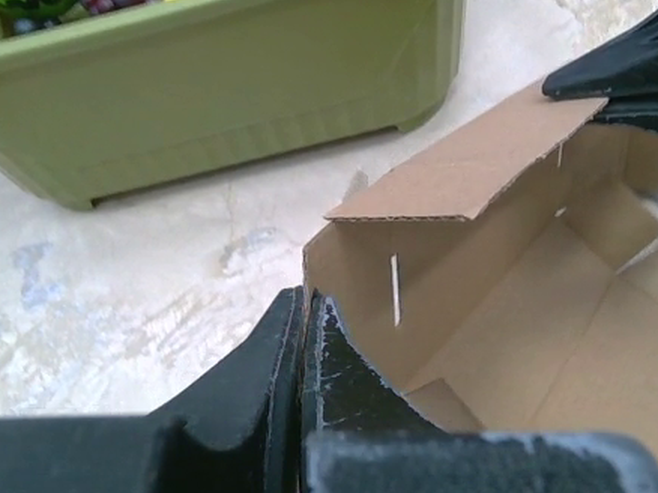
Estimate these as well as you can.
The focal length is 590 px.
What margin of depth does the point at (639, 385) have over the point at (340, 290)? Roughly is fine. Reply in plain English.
Around 5 inches, I think.
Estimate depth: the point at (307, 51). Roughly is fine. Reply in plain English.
Roughly 13 inches from the viewpoint.
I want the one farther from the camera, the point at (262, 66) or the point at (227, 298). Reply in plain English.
The point at (227, 298) sits farther back.
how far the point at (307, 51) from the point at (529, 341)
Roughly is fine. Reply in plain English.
About 8 inches.
